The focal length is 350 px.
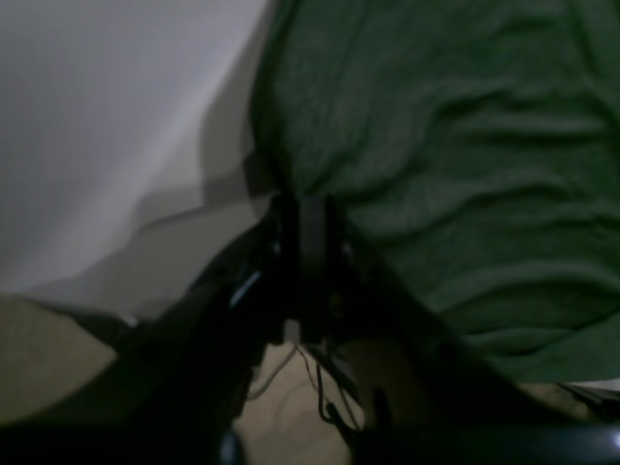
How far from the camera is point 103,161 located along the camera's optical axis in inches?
4.79

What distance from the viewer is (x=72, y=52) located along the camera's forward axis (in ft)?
0.361

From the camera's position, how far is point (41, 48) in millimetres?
106

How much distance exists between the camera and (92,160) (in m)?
0.120

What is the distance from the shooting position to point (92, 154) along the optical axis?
0.393ft

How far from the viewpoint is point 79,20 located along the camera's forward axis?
0.109 meters

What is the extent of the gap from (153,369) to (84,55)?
107mm

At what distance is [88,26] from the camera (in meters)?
0.110

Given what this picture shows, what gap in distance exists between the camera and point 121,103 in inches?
4.72

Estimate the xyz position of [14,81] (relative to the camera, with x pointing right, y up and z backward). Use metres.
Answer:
(-0.091, 0.047, -0.105)

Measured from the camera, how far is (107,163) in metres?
0.122

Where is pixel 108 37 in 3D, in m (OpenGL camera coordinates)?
(-0.066, 0.064, -0.113)

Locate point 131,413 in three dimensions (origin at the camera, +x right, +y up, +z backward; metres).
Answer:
(-0.027, -0.027, -0.051)

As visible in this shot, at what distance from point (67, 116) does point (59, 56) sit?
0.018 meters
